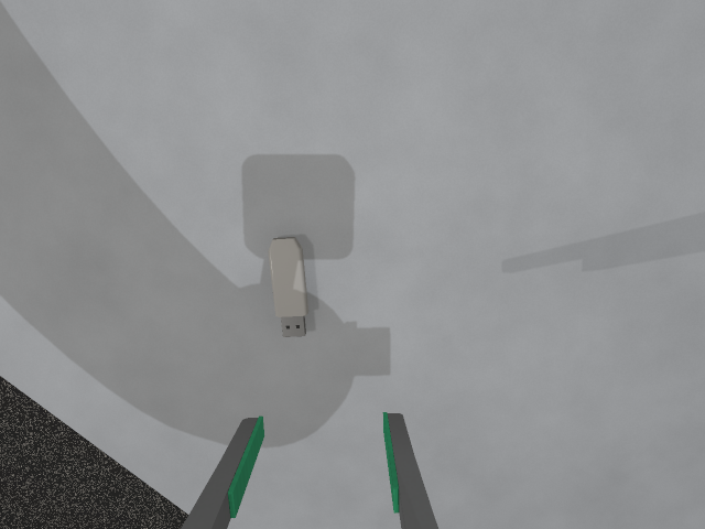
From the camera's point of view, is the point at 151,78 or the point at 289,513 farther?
the point at 289,513

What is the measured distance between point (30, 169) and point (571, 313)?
0.936ft

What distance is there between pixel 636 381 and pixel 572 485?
74mm

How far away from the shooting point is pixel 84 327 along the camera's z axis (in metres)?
0.212

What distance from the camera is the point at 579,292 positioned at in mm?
199

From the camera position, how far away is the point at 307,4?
17.0cm

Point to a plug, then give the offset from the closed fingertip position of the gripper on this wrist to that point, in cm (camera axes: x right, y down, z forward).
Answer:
(289,284), offset (-2.4, -3.3, 9.1)

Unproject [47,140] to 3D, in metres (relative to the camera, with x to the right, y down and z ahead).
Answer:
(-0.149, -0.061, 0.188)

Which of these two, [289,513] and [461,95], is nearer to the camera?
[461,95]

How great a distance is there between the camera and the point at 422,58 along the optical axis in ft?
0.571

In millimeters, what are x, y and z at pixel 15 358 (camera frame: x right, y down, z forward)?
(-191, 54, 218)

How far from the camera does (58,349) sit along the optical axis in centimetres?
21.6

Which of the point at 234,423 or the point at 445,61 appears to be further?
the point at 234,423

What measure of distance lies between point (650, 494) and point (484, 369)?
13.3cm

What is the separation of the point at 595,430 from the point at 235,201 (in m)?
0.236

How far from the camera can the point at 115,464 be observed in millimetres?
1174

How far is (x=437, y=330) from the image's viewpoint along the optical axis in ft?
0.678

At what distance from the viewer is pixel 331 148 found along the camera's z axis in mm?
185
